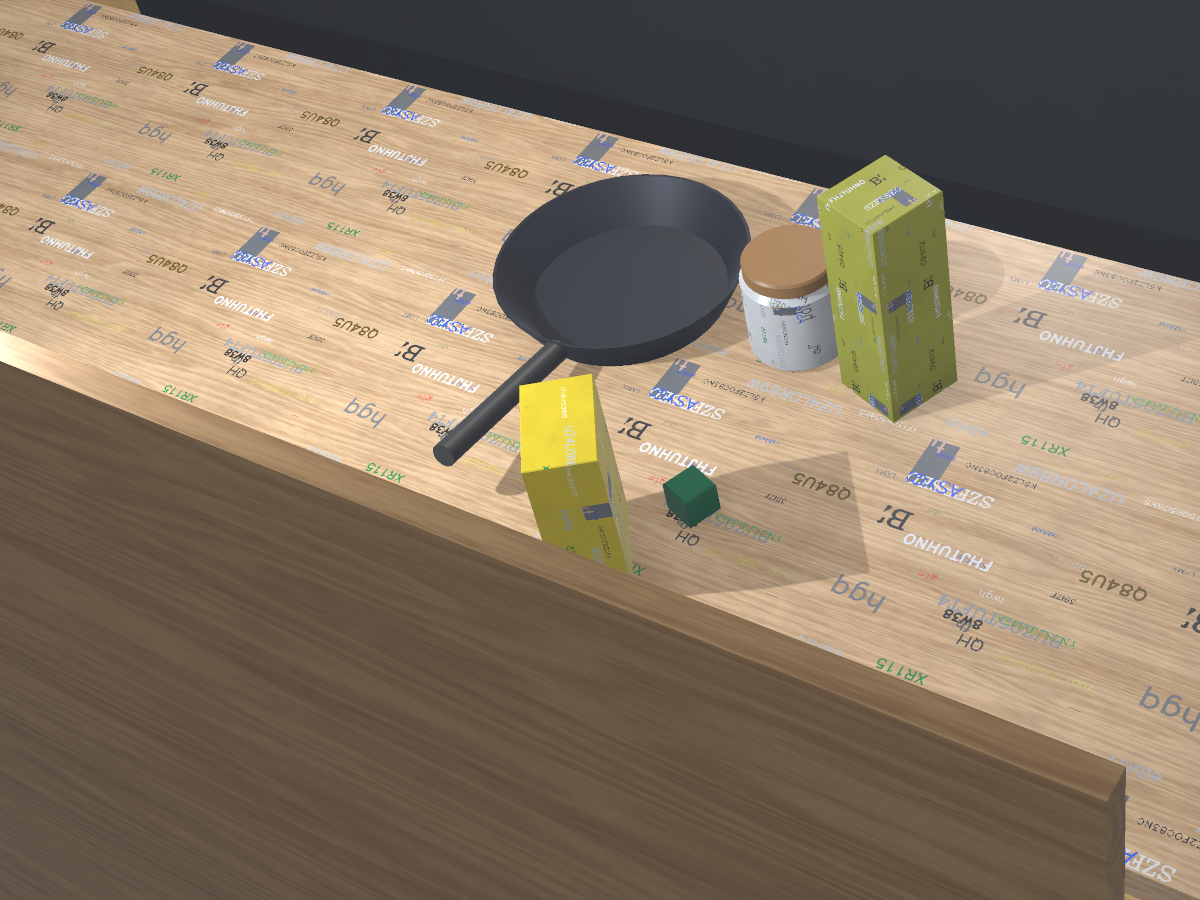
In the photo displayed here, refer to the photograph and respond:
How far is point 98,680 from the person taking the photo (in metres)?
1.509

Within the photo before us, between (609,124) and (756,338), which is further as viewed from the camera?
(609,124)

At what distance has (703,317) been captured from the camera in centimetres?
170.6

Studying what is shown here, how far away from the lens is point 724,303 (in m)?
1.732

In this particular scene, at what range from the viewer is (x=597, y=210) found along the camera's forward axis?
186.8cm

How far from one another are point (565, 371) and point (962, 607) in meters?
0.449

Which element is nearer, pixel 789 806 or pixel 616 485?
pixel 789 806

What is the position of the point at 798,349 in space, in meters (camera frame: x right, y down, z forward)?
(0.170, -0.086, 1.672)

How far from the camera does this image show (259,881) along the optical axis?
1.647 metres

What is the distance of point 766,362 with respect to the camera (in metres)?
1.701

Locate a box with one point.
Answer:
(573,471)

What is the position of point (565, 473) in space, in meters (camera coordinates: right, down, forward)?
(-0.026, 0.018, 1.454)

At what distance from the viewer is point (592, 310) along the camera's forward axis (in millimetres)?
1798

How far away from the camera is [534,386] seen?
151.4 cm

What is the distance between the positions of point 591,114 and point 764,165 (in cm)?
24.4

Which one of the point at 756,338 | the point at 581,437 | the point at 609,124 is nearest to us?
the point at 581,437

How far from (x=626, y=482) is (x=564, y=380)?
0.536 ft

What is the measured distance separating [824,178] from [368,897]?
1066mm
